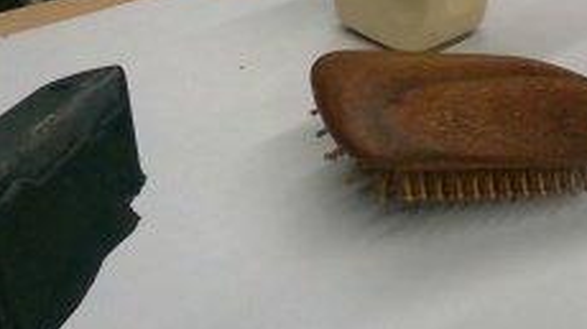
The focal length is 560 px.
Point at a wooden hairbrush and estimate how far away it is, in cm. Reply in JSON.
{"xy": [458, 126], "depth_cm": 22.1}
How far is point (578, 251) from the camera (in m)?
0.22
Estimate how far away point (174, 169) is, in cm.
25.8
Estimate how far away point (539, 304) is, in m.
0.20
